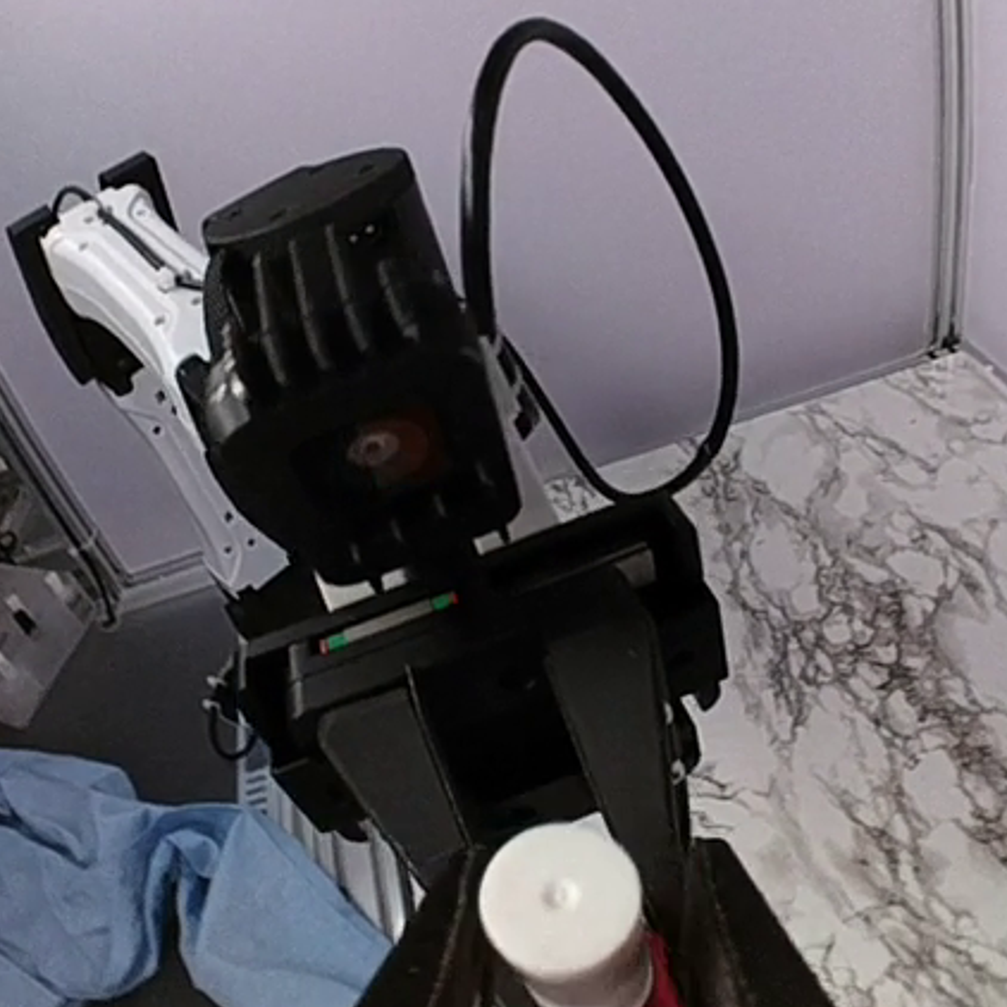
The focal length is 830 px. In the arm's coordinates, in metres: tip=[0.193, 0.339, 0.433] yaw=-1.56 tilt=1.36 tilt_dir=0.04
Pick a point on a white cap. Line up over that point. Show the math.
White cap: pixel (566, 922)
Going straight down, the gripper lands: below the picture
Error right in the picture: about 0.002 m
Error up in the picture: about -0.015 m, ignoring height (the point only appears above the landing spot because of the viewpoint)
Picture right, in the arm's axes = (cos(yaw), sin(yaw)) = (cos(-1.56), sin(-1.56)) = (0.011, -1.000)
Picture up, in the arm's axes = (-sin(yaw), cos(yaw)) = (1.000, 0.011)
Move = error right * picture right + error up * picture up = 0.002 * (0.011, -1.000) + (-0.015) * (1.000, 0.011) = (-0.015, -0.002) m
Target = tip + move = (0.193, 0.339) + (-0.015, -0.002) = (0.178, 0.337) m
Length of the move = sqrt((-0.015)^2 + (-0.002)^2) = 0.015 m
Lined up already (within 0.02 m)? 0.015 < 0.02, so yes
